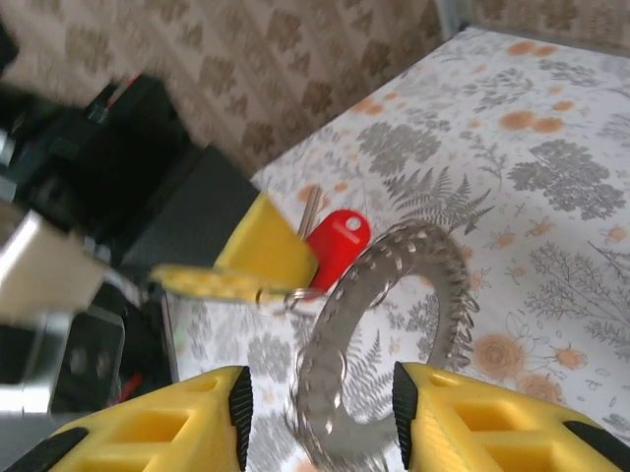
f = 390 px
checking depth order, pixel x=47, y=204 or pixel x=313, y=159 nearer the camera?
pixel x=47, y=204
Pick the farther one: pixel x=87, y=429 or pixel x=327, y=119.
pixel x=327, y=119
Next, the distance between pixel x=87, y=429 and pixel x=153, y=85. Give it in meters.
approximately 0.121 metres
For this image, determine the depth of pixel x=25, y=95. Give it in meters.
approximately 0.174 metres
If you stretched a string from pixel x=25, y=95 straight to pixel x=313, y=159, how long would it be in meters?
approximately 0.502 metres
